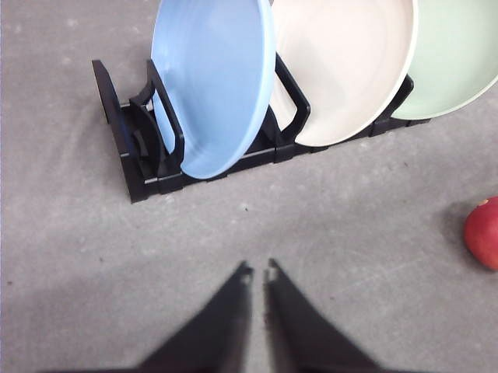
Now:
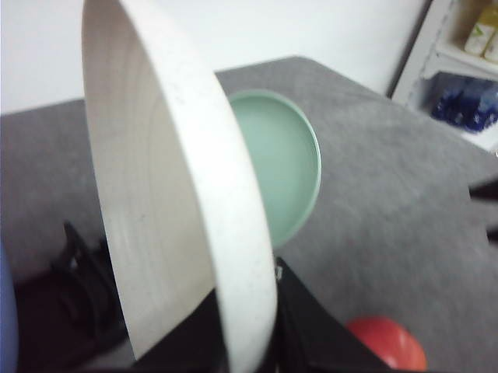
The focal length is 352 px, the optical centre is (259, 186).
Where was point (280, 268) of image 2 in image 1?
on the gripper
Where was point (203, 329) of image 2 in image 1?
on the gripper
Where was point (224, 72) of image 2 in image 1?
out of view
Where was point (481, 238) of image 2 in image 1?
out of view
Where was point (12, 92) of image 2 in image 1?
out of view
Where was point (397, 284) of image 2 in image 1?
out of view
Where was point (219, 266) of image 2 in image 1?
moved
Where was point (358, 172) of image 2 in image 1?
out of view
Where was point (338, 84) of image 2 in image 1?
out of view
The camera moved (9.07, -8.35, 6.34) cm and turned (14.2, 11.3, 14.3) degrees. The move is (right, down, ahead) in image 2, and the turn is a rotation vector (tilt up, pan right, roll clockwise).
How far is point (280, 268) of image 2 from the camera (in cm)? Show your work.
Same point in image 1: it moves with the camera, so can't triangulate
Depth by eye ≈ 12.0 cm
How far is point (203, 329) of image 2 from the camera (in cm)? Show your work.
Same point in image 1: it moves with the camera, so can't triangulate
Depth by eye ≈ 8.1 cm
